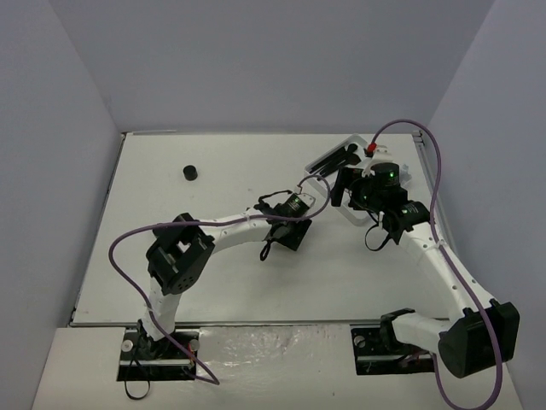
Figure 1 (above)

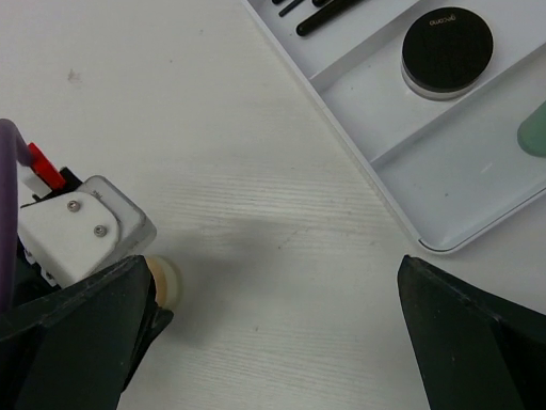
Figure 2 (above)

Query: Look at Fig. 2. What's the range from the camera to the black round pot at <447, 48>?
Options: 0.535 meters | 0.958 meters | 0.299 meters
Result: 0.299 meters
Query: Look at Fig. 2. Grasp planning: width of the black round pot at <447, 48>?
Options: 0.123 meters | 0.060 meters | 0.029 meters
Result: 0.060 meters
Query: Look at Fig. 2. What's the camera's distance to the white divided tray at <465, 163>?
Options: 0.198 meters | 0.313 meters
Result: 0.313 meters
